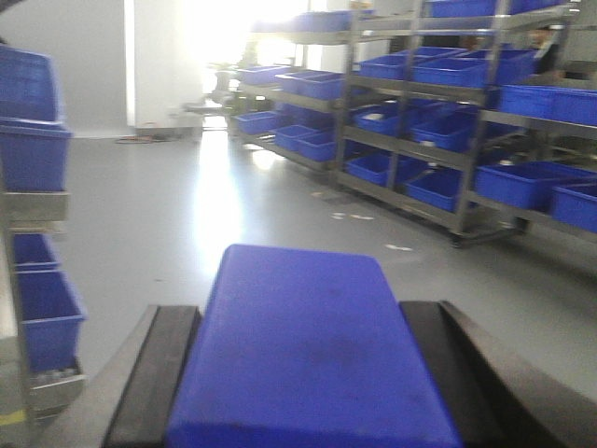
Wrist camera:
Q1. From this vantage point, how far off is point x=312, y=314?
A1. 9.7cm

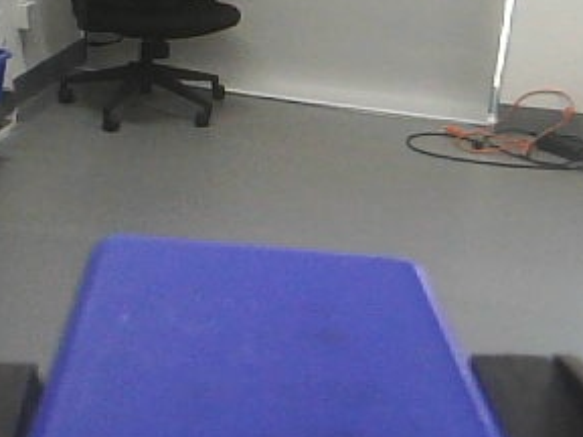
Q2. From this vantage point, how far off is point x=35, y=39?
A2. 344.6cm

